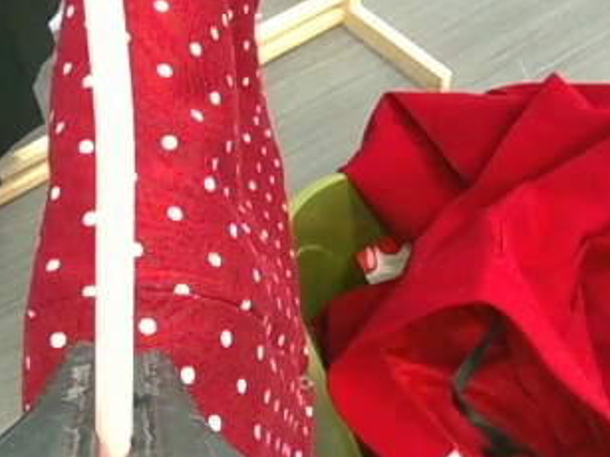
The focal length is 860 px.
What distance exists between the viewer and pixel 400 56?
849mm

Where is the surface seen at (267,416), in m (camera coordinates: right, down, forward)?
(-0.009, 0.040, 0.188)

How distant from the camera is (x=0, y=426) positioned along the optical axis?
1.977 feet

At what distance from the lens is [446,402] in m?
0.42

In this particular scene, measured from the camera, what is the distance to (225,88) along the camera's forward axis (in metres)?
0.20

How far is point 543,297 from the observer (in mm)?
450

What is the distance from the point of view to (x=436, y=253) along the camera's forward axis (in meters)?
0.43

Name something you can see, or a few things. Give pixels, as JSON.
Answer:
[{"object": "pink hanger", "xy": [100, 185]}]

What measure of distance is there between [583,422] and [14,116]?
1.372ft

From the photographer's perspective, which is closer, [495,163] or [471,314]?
[471,314]

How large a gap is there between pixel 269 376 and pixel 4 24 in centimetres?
45.0

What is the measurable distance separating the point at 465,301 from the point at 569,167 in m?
0.14

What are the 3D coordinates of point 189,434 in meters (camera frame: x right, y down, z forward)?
(-0.013, 0.023, 0.094)

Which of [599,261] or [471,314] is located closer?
[471,314]

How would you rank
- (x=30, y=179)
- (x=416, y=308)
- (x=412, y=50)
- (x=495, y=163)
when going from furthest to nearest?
1. (x=412, y=50)
2. (x=30, y=179)
3. (x=495, y=163)
4. (x=416, y=308)

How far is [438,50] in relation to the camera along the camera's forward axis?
0.87m

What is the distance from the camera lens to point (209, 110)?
190 mm

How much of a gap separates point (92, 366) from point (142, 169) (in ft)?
0.21
